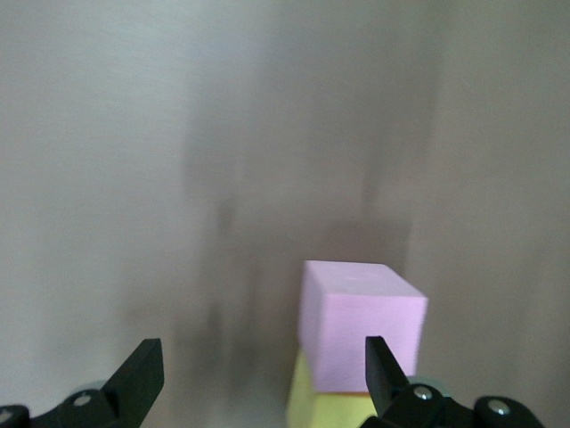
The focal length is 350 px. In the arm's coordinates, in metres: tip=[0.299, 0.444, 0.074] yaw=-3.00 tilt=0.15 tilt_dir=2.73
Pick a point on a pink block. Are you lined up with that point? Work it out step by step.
Pink block: at (353, 302)
Where the gripper would land: (255, 277)
Error right in the picture ≈ 0.050 m
Error up in the picture ≈ 0.007 m (measured in the arm's xy plane; from this camera angle, the point appears below the landing spot)
Picture right, in the arm's axes = (cos(yaw), sin(yaw)) = (cos(-3.00), sin(-3.00)) = (-0.990, -0.141)
Picture up, in the arm's axes = (-sin(yaw), cos(yaw)) = (0.141, -0.990)
Move = error right × picture right + error up × picture up = 0.050 × (-0.990, -0.141) + 0.007 × (0.141, -0.990) = (-0.049, -0.014) m
Goal = tip + move = (0.299, 0.444) + (-0.049, -0.014) = (0.250, 0.430) m
Length of the move = √((-0.049)² + (-0.014)²) = 0.051 m
Lined up (within 0.02 m)? 0.051 ≥ 0.02, so no
